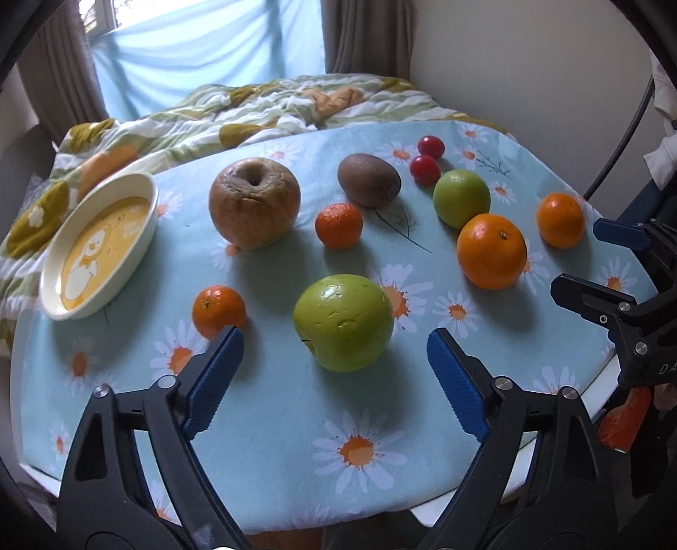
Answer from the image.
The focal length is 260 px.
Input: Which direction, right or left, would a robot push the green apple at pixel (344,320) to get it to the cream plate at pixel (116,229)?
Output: left
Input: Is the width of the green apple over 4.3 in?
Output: No.
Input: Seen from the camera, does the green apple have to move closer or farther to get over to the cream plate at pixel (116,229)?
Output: farther
